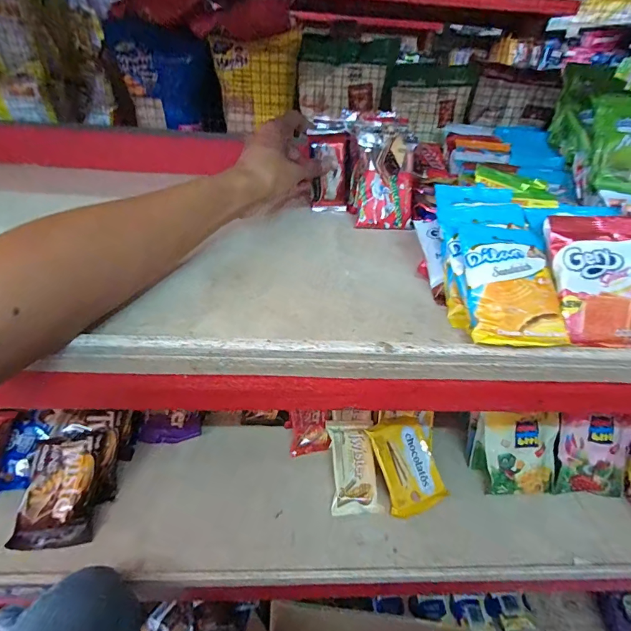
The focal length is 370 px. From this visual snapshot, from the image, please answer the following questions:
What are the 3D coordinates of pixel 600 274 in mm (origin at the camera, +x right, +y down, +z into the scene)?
(214, -31, 281)

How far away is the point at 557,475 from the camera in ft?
1.940

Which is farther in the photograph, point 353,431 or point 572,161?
point 353,431

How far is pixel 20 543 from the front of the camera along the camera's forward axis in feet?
1.629

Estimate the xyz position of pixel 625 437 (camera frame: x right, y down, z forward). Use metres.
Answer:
(0.484, 0.190, 0.583)

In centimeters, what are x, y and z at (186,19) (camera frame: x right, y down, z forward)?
(-16.9, -38.8, 48.9)

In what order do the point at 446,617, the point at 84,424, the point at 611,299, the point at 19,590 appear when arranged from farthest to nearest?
the point at 446,617 > the point at 84,424 > the point at 19,590 > the point at 611,299

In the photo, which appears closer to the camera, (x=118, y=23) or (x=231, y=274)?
(x=231, y=274)

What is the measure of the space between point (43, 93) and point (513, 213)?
64.3cm

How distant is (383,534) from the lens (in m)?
0.535

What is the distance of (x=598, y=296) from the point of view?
27.9 centimetres

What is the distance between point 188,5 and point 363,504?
28.54 inches

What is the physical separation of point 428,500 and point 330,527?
0.152 meters

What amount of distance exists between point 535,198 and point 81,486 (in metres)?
0.679

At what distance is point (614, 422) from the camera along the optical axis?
57.1cm

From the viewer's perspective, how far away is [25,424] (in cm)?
58.7

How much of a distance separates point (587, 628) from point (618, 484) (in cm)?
46.4

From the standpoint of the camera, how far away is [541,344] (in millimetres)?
263

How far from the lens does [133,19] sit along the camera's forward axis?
486 millimetres

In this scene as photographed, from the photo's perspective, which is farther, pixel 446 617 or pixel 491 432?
pixel 446 617

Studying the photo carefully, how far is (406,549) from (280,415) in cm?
28.4

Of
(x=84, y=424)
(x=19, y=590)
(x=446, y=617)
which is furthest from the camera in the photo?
(x=446, y=617)

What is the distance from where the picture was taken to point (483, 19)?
1.469m
